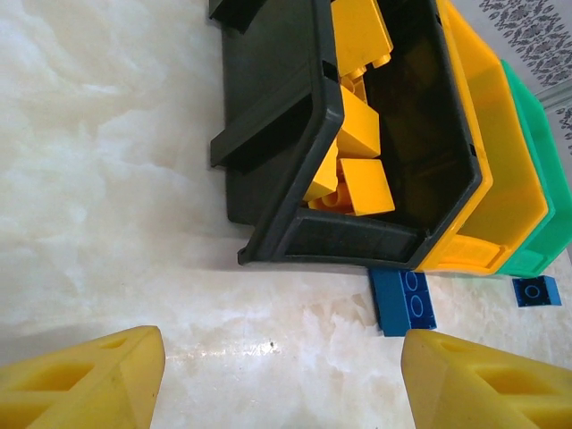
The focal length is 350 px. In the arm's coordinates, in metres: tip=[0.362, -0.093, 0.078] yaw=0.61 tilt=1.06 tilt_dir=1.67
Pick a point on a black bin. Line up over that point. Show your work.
Black bin: at (282, 96)
Where the gripper would land: (176, 351)
Gap right in the picture ≈ 0.001 m
Gap up in the picture ≈ 0.086 m
Picture right, in the arm's axes = (cos(yaw), sin(yaw)) = (cos(0.61), sin(0.61)) = (0.820, 0.573)
Picture up, in the arm's axes = (-sin(yaw), cos(yaw)) = (-0.573, 0.820)
Move = gap right × picture right + gap up × picture up = 0.001 × (0.820, 0.573) + 0.086 × (-0.573, 0.820) = (-0.048, 0.071) m
New position = tip + move = (0.362, -0.093) + (-0.048, 0.071) = (0.314, -0.022) m
Length of the move = √((-0.048)² + 0.071²) = 0.086 m
Already lined up (within 0.02 m)? 0.086 ≥ 0.02, so no
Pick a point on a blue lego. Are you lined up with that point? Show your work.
Blue lego: at (402, 298)
Where the gripper would land: (176, 351)
Gap right in the picture ≈ 0.128 m
Gap up in the picture ≈ 0.033 m
Picture right, in the arm's axes = (cos(yaw), sin(yaw)) = (cos(0.61), sin(0.61)) = (0.820, 0.573)
Picture up, in the arm's axes = (-sin(yaw), cos(yaw)) = (-0.573, 0.820)
Move = gap right × picture right + gap up × picture up = 0.128 × (0.820, 0.573) + 0.033 × (-0.573, 0.820) = (0.086, 0.100) m
New position = tip + move = (0.362, -0.093) + (0.086, 0.100) = (0.448, 0.007) m
Length of the move = √(0.086² + 0.100²) = 0.132 m
Lined up (within 0.02 m)? 0.132 ≥ 0.02, so no
